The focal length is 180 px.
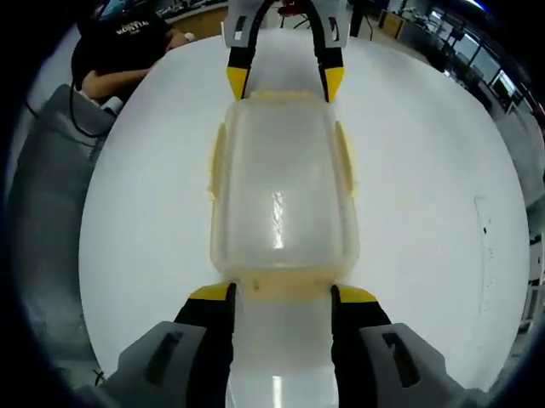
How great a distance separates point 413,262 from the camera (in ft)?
0.41

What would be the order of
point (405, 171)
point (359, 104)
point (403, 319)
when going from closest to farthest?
point (403, 319) < point (405, 171) < point (359, 104)

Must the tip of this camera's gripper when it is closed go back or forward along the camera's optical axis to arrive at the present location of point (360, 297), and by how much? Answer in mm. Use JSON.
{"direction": "back", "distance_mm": 47}

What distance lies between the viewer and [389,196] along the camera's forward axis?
0.470 feet

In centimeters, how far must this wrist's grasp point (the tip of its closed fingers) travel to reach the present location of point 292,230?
3.8

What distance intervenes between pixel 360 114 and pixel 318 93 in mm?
56

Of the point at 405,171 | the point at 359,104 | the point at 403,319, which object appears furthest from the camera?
the point at 359,104

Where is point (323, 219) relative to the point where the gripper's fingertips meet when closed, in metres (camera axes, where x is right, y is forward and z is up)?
(0.021, 0.005, 0.046)

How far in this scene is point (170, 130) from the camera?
0.551ft

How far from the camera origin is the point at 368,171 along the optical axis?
150mm

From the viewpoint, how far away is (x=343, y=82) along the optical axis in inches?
7.60

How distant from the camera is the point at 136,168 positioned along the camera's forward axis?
0.15 m

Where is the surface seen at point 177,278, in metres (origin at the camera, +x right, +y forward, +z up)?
(-0.084, 0.123, -0.059)

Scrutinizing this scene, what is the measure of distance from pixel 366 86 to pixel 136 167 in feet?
1.04

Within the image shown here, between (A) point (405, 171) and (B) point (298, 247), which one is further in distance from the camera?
(A) point (405, 171)

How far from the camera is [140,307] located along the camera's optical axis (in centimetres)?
11.2

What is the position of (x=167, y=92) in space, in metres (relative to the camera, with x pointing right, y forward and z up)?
(-0.174, 0.195, 0.177)

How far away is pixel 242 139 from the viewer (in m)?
0.15

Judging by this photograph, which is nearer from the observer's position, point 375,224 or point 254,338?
point 254,338

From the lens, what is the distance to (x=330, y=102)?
6.87 inches

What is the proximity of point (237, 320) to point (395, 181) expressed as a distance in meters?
0.18

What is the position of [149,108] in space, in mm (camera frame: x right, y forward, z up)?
(-195, 186, 148)

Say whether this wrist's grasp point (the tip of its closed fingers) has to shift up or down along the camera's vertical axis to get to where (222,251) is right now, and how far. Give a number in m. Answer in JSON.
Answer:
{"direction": "up", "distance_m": 0.023}

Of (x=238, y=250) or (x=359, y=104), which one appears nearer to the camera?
(x=238, y=250)

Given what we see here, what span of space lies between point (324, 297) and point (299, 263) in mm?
34

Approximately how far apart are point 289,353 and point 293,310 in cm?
3.9

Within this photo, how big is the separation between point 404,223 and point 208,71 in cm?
32.7
